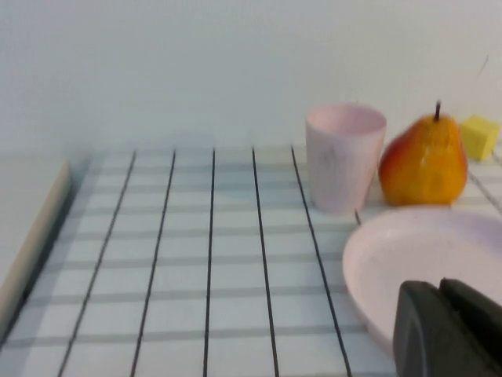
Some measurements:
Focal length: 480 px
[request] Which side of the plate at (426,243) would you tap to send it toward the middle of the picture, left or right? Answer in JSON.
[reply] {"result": "right"}
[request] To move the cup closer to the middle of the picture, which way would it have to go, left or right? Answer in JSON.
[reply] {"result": "left"}
